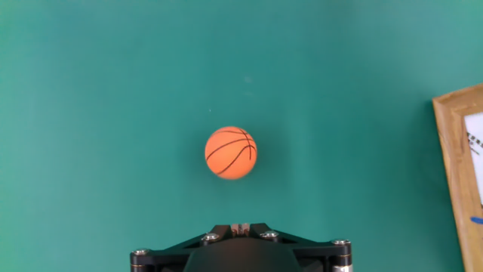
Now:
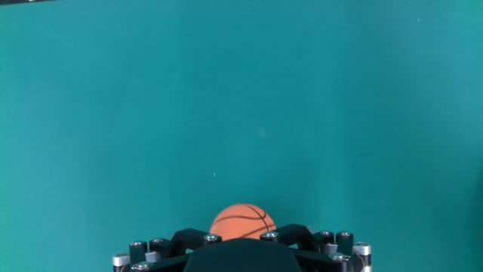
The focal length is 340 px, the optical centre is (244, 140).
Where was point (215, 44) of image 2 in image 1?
[212, 14]
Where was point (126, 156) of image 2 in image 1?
[143, 98]
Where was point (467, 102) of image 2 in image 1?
[402, 57]
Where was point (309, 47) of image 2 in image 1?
[283, 17]
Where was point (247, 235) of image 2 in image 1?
[232, 143]
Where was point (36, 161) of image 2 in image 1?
[74, 101]
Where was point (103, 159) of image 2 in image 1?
[125, 100]
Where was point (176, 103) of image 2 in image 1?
[182, 58]
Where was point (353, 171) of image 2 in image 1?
[315, 109]
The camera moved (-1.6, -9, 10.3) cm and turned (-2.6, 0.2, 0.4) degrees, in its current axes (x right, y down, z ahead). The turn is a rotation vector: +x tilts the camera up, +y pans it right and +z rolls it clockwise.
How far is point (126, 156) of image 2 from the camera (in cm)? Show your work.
Match in image 1: (143, 98)
Lens distortion: small
Corrected for the turn = (143, 98) rotated by (2.6, -0.2, -0.4) degrees = (141, 83)
Disparity in y = 83 - 156 = -73 px
Pixels from centre = 83 - 140 = -57 px
Depth = (focal length × move down - pixels from centre × move ahead) / disparity = (340 × (-9) - (-57) × 10.3) / (-73) = (-3060 - (-587.1)) / (-73) = -2472.9 / (-73) = 33.9 cm
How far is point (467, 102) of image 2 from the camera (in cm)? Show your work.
Match in image 1: (402, 57)
Lens distortion: small
Corrected for the turn = (402, 57) rotated by (2.6, -0.2, -0.4) degrees = (402, 39)
Disparity in x = 402 - 467 = -65 px
Pixels from centre = 402 - 244 = 158 px
Depth = (focal length × move right - pixels from centre × move ahead) / disparity = (340 × (-1.6) - 158 × 10.3) / (-65) = (-544 - 1627.4) / (-65) = -2171.4 / (-65) = 33.4 cm
